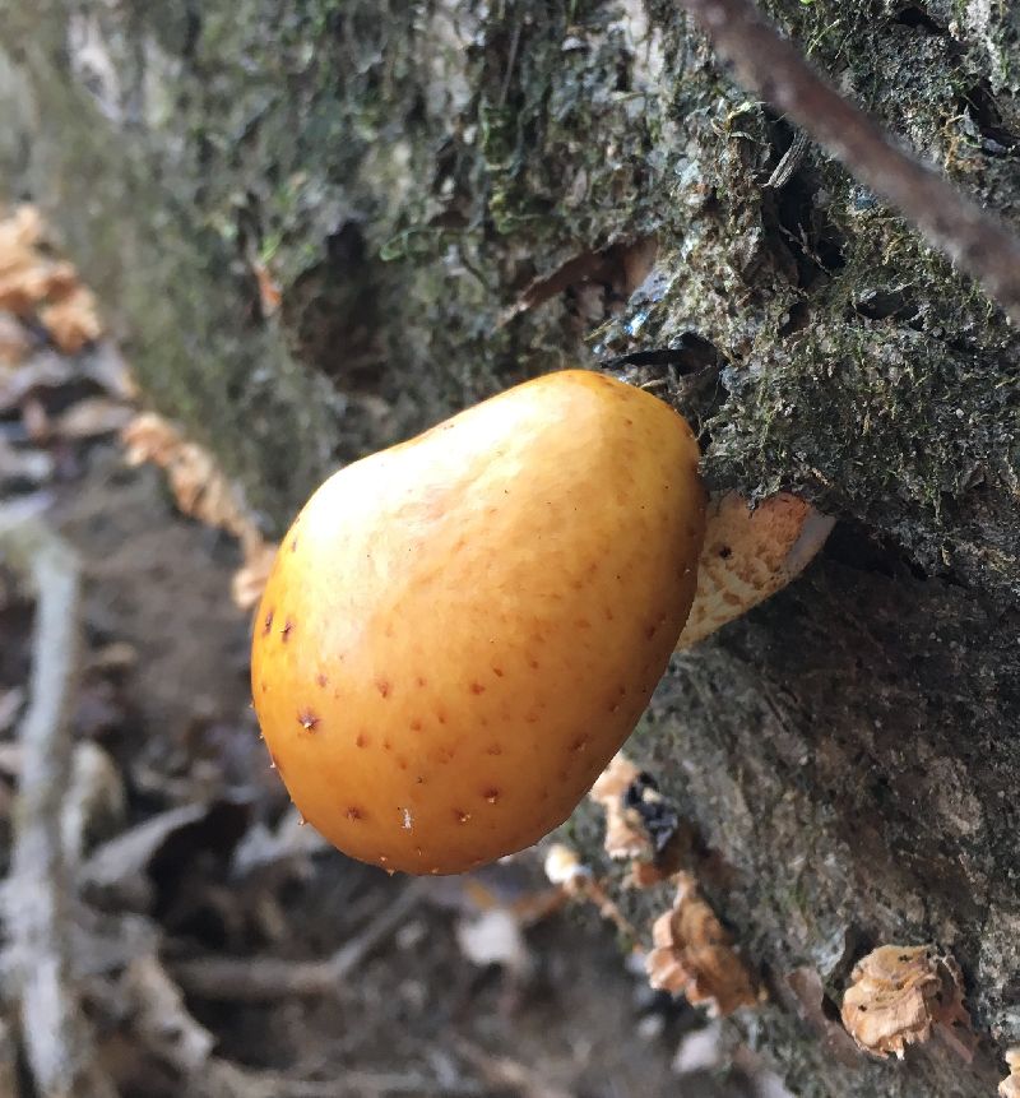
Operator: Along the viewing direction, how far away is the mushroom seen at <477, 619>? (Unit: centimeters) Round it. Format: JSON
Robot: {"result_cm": 21}
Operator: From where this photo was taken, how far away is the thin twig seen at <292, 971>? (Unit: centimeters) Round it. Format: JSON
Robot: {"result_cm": 35}
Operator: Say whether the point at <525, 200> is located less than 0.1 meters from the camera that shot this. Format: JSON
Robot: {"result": false}
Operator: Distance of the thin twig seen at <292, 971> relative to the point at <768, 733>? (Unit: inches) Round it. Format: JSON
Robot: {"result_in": 6}
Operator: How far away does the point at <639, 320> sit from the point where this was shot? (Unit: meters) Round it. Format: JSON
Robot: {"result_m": 0.24}
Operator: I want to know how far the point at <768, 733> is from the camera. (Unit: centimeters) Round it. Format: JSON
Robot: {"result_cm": 25}
